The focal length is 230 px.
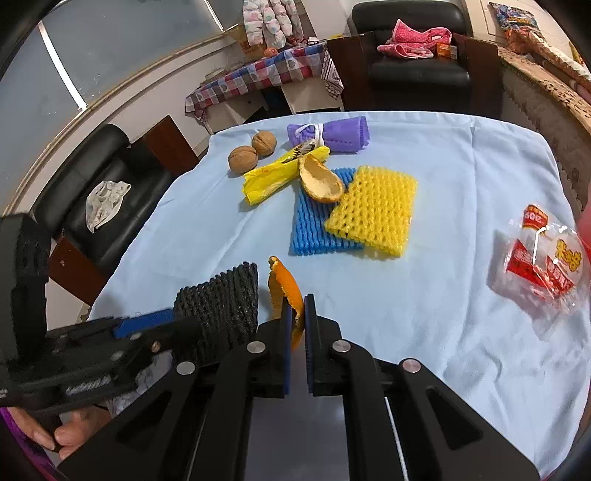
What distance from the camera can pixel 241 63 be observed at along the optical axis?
139.1 centimetres

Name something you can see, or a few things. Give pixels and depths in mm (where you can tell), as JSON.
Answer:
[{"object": "blue foam net", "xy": [310, 225]}, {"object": "purple foam roll", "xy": [332, 134], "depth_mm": 221}, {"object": "orange peel", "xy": [283, 287], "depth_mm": 114}, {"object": "yellow wrapper", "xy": [277, 173], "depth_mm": 207}, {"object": "yellow foam net", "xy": [373, 210]}, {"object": "light blue cloth", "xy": [462, 177], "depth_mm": 162}]

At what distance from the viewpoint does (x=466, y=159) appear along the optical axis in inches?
6.69

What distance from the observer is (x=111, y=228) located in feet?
2.510

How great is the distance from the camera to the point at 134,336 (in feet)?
0.318

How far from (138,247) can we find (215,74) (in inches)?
79.27

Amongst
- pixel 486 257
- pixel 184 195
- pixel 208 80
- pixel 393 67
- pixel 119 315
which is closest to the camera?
pixel 486 257

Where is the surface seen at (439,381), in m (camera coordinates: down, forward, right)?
(0.045, 0.053, 0.047)

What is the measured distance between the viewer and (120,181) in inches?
38.10

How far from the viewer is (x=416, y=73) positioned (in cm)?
78.2

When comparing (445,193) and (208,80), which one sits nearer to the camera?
(445,193)

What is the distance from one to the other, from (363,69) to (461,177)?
1.146m

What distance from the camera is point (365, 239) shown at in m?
0.146

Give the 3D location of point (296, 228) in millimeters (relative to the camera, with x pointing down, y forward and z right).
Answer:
(-12, 181, 0)

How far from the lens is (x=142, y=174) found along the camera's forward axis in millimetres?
971

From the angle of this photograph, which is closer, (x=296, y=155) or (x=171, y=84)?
(x=296, y=155)

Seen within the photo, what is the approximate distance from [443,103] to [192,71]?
198.5 centimetres

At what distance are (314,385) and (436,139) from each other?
251mm
